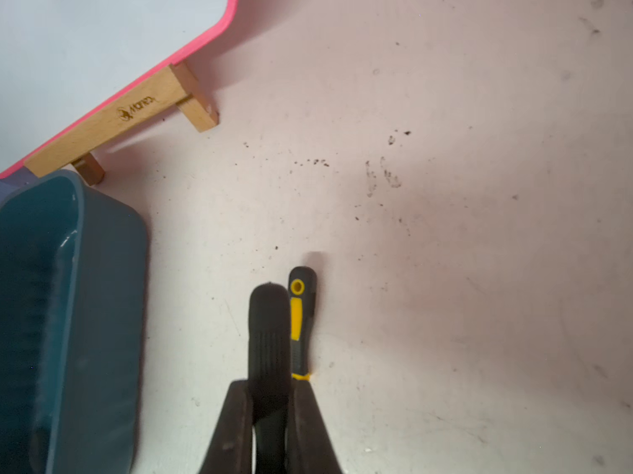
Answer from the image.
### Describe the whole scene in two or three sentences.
A black gripper reaches in from the bottom over a pale, marked surface, partly covering a handled object lying there. A plastic bin stands at the left edge. In the top left corner is a white panel with a pink rim and a wooden support.

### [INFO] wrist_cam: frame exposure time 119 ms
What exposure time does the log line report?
The log line reports an exposure time of 119 ms.

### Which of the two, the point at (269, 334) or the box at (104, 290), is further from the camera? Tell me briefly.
The box is further away.

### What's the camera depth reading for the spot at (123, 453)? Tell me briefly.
18.1 centimeters.

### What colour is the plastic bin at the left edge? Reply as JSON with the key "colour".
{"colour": "teal"}

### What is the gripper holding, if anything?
Nothing that can be seen

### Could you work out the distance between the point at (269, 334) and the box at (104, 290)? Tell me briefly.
Just about 16.6 centimeters.

